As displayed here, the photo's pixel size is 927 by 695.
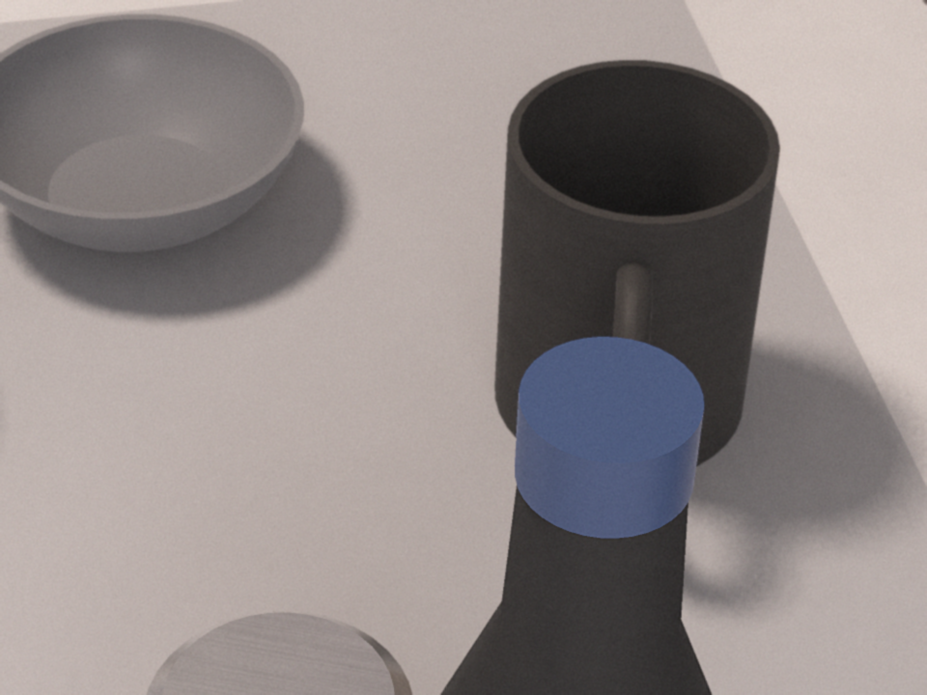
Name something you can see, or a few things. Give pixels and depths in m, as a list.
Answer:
- bowl (142, 129): 0.815 m

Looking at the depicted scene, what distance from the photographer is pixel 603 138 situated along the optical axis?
27.93 inches

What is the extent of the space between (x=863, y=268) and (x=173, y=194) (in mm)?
227

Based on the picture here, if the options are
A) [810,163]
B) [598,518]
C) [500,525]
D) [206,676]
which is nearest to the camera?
[598,518]

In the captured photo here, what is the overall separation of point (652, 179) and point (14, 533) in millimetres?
214

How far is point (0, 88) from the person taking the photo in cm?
79.2

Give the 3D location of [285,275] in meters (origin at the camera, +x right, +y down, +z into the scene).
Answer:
(-0.057, -0.023, 0.768)

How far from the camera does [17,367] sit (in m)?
0.73

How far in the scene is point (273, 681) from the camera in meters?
0.47

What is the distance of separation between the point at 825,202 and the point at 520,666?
417 mm

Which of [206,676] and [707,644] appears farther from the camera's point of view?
[707,644]

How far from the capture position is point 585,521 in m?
0.39

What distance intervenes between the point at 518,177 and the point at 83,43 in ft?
0.71

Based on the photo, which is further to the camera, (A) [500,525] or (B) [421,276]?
(B) [421,276]

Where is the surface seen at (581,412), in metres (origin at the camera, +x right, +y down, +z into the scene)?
(0.019, 0.010, 0.387)

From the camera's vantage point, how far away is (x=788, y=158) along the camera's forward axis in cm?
82.3

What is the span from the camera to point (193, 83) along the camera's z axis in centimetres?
81.5

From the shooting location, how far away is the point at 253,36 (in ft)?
2.85
